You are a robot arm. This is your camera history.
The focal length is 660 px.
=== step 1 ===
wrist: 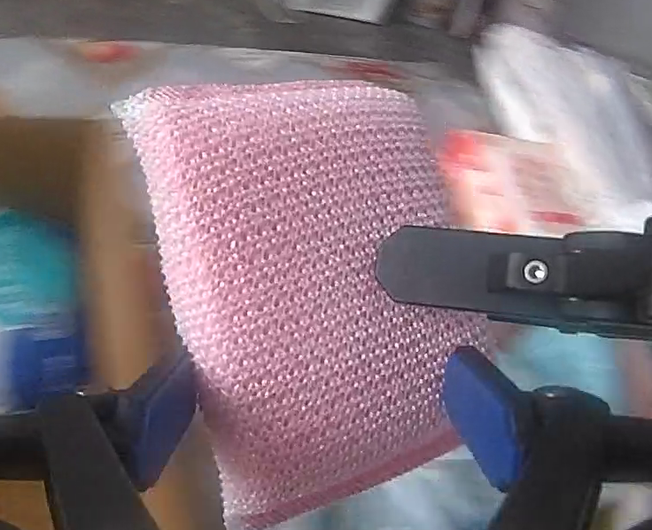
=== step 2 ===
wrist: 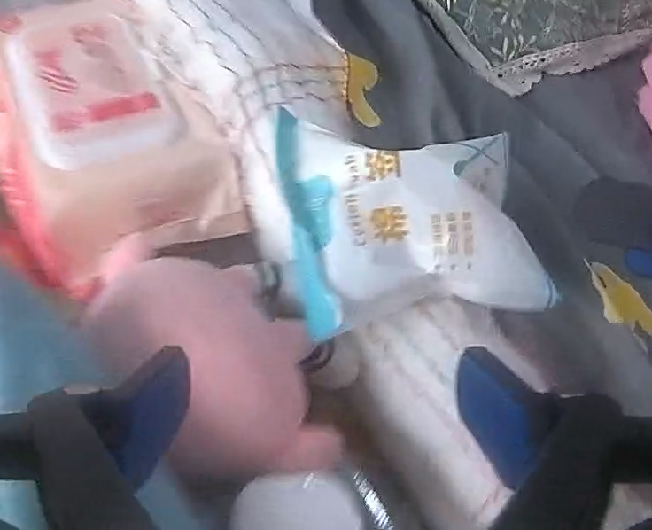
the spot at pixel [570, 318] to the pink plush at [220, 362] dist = 211 millimeters
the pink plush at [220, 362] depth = 248 millimeters
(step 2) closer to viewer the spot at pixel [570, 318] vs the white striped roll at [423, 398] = The white striped roll at [423, 398]
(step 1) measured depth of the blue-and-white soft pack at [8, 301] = 334 millimeters
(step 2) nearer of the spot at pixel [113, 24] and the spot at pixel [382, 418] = The spot at pixel [382, 418]
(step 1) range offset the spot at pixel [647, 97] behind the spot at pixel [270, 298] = 638 millimeters
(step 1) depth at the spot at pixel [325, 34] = 1708 millimeters
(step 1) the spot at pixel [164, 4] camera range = 1545 millimeters
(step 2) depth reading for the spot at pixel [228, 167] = 340 millimeters
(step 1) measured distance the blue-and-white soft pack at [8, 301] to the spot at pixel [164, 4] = 1406 millimeters
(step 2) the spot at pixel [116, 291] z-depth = 273 millimeters
